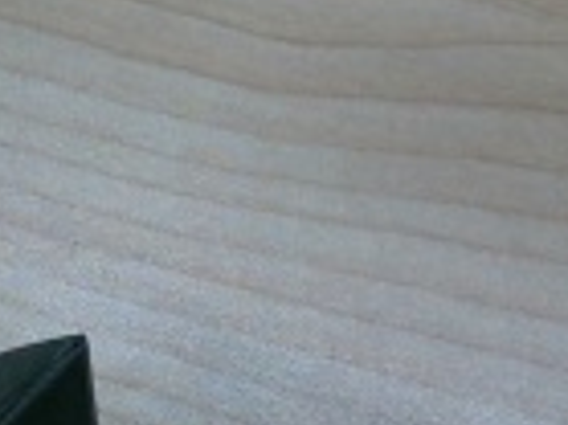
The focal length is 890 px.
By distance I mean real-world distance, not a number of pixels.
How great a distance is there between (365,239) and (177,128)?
0.109ft

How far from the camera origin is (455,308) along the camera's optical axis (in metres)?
0.112

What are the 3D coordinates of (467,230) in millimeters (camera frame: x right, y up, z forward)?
(25, -2, 116)

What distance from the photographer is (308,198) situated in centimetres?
12.4

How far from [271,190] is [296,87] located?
0.054 feet

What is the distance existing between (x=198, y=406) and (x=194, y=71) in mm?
50

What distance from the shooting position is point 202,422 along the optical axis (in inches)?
4.49

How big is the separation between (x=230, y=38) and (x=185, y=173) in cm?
2.3

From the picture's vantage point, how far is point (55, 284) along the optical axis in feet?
0.420

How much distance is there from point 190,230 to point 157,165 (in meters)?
0.012

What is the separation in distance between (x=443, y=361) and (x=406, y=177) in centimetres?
2.7

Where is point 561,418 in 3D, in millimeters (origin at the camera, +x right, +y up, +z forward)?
(34, -25, 103)

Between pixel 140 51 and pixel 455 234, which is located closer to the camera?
pixel 455 234

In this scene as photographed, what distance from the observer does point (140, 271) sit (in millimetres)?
126

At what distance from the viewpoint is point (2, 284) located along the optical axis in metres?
0.130

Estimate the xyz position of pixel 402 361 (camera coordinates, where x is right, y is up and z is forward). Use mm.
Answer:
(15, -19, 111)

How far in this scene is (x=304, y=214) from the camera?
12.3cm

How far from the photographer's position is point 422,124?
12.4cm

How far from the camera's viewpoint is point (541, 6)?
12.8 cm

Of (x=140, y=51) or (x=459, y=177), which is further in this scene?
(x=140, y=51)
